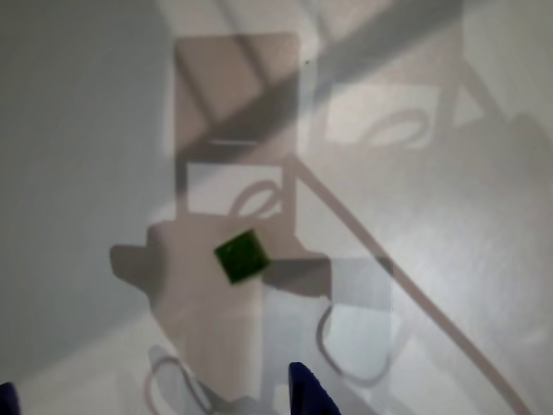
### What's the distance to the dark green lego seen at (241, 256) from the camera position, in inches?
5.3 inches

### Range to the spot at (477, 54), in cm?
10.9 centimeters

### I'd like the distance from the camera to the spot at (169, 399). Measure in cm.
15.4 centimeters

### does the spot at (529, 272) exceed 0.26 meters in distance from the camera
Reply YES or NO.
NO

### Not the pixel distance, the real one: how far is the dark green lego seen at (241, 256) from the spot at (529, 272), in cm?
10.7 centimeters

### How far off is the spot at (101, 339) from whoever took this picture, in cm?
15.9 centimeters

